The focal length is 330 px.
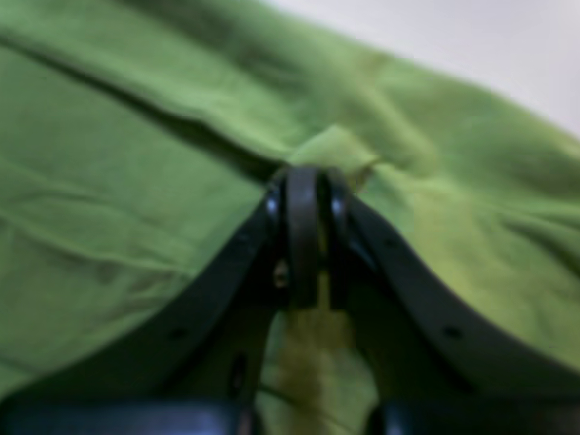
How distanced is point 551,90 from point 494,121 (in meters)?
0.043

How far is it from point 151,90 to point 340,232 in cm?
9.2

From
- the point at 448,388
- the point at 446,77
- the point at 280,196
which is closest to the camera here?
the point at 448,388

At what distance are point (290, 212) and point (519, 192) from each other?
0.301 ft

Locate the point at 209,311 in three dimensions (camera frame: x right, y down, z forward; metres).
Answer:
(-0.015, 0.018, 0.064)

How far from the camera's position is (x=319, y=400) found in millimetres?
115

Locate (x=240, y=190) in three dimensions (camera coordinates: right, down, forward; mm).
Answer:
(-18, -10, 126)

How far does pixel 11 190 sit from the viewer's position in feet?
0.432

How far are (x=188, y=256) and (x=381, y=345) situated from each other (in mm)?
77

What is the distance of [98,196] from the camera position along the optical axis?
128mm

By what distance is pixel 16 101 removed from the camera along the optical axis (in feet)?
0.444

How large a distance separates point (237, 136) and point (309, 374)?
0.090m

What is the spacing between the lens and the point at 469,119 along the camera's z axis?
12.2cm

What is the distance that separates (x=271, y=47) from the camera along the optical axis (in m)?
0.125

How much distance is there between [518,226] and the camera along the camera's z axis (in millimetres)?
116

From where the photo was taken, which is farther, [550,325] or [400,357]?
[550,325]

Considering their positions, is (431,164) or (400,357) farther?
(431,164)

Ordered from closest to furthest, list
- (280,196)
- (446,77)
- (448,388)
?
(448,388) < (280,196) < (446,77)

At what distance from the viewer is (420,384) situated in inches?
2.35

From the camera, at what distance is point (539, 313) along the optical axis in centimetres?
11.4

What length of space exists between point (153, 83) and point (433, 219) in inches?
4.59

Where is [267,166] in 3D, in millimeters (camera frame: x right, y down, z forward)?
(-8, -19, 126)
